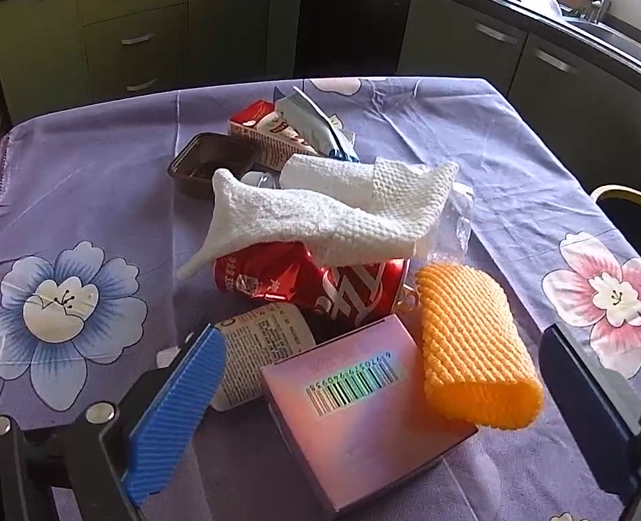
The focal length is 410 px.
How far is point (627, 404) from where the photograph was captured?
0.211 ft

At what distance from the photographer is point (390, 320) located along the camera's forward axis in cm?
21.0

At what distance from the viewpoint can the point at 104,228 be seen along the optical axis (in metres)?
0.31

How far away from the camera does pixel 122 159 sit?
1.205ft

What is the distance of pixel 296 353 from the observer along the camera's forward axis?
21.2 centimetres

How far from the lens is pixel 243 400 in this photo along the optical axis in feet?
0.69

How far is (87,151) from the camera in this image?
36.9cm

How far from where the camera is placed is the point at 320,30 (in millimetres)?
1389

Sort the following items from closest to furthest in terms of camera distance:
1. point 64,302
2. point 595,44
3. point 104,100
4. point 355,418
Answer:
1. point 355,418
2. point 64,302
3. point 595,44
4. point 104,100

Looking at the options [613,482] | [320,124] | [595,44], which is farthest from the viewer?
[595,44]

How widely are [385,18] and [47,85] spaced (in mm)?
1353

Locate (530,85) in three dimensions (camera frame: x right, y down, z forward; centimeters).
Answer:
(49.7, -41.8, 81.7)

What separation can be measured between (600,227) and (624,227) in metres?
0.24

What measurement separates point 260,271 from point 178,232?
0.388 ft

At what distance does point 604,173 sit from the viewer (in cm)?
75.1

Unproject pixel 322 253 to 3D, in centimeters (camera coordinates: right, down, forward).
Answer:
(0.1, -0.4, 20.5)

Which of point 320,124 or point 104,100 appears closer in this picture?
point 320,124

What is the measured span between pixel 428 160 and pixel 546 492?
1.064 ft

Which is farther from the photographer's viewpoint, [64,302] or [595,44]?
[595,44]

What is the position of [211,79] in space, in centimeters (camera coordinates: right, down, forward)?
(-53.9, -83.0, 174.4)

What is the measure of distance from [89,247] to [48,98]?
5.052 ft

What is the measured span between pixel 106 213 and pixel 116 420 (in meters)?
0.29

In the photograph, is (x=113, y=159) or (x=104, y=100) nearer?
(x=113, y=159)
